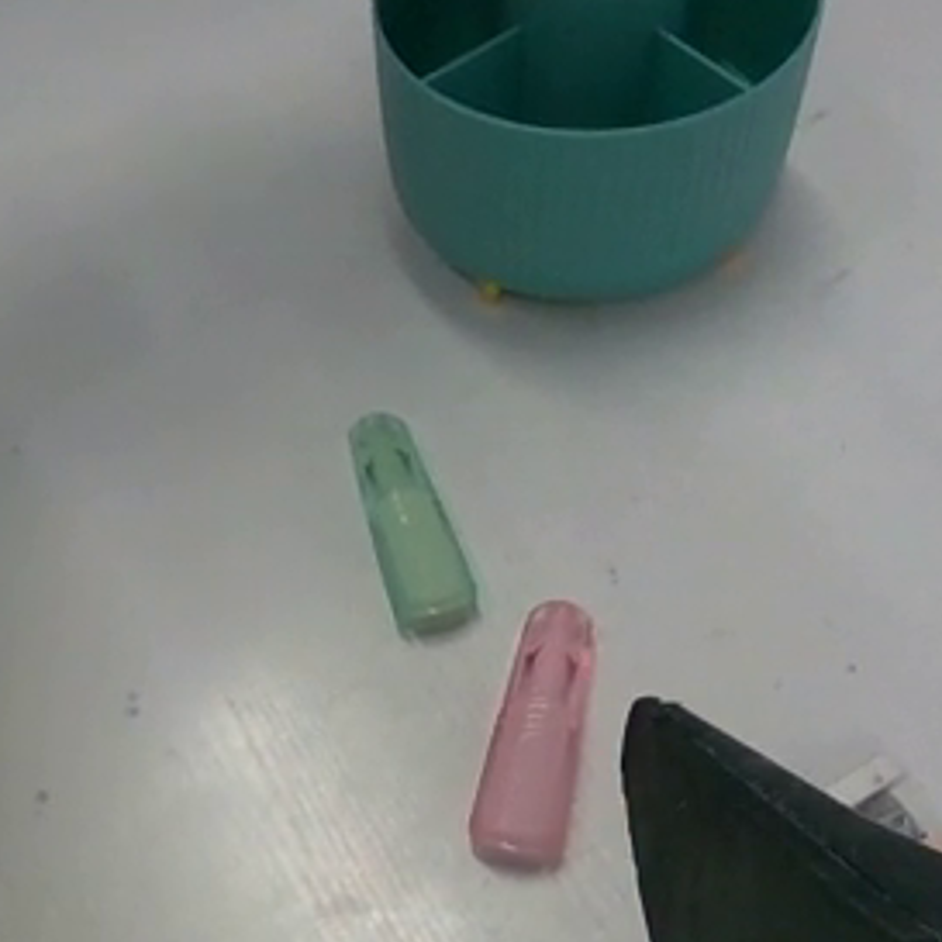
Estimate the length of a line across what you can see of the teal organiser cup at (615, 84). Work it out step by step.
Physical span: about 13.5 cm
Edge pixels: (378, 65), (798, 99)
Span in pixels = sqrt((798 - 378)^2 + (99 - 65)^2) = 421 px
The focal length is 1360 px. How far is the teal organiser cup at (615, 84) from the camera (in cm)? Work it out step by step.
Distance = focal length * physical span / span in pixels = 1360 * 13.5 / 421 = 43.6 cm
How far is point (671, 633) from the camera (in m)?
0.425
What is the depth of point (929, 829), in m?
0.382
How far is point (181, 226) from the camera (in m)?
0.549
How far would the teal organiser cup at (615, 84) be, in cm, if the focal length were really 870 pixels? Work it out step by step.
Distance = focal length * physical span / span in pixels = 870 * 13.5 / 421 = 27.9 cm
